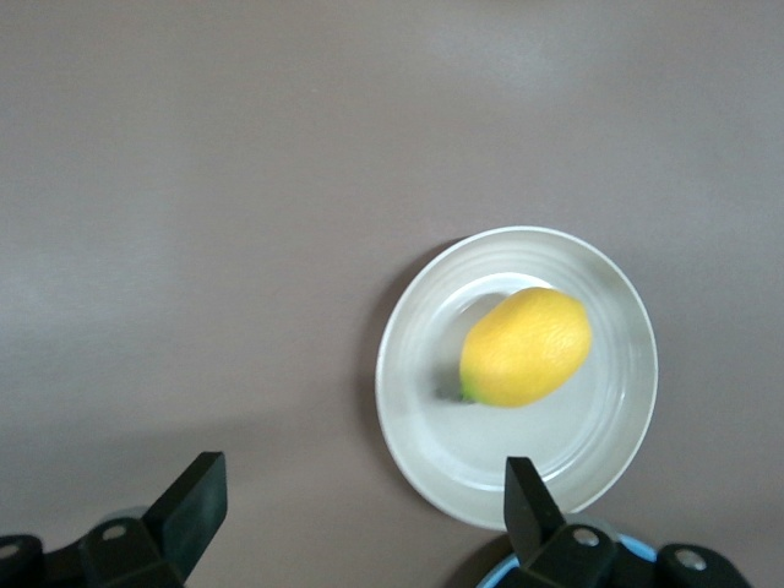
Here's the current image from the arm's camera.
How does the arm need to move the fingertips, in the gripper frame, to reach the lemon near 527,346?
84 mm right, 27 mm up, 105 mm forward
